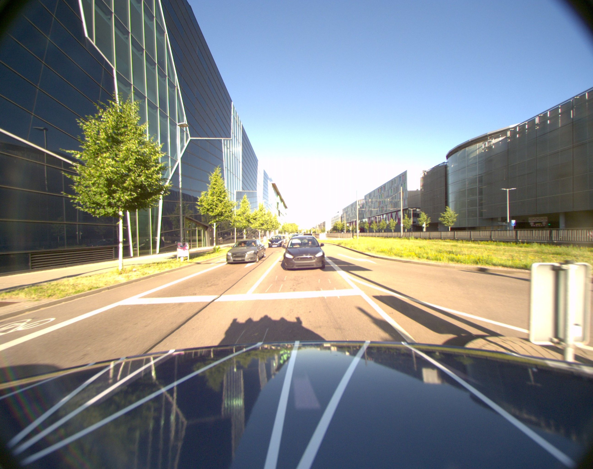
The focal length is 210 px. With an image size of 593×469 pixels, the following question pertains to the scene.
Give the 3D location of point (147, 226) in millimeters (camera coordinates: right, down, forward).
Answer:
(-11829, -824, 16403)

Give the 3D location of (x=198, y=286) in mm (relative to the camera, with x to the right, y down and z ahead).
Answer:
(-3529, 1754, 7433)

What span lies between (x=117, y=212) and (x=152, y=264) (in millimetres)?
4469

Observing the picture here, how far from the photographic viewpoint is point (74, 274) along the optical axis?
9.51m

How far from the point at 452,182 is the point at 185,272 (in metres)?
74.8

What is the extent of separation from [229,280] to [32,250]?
9337mm

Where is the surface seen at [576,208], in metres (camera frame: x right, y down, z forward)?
(46.22, -4.68, 34.54)

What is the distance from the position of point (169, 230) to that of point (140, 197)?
10.8 metres

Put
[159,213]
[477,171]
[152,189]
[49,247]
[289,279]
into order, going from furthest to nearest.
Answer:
[477,171] → [159,213] → [49,247] → [152,189] → [289,279]

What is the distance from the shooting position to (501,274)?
744 centimetres

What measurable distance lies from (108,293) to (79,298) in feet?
2.49

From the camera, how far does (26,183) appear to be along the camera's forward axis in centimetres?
910

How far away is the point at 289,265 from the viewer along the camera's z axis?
8.39m

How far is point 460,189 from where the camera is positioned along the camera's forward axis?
5812 cm

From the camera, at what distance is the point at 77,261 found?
1117 centimetres

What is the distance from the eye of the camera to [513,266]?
8641 millimetres

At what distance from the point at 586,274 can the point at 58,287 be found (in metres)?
17.7

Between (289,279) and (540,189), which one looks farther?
(540,189)

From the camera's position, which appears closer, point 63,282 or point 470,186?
point 63,282

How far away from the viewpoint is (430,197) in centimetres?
7255

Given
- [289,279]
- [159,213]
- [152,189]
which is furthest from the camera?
[159,213]

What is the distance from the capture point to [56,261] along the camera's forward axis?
10151 millimetres

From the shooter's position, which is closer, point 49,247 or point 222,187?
point 49,247
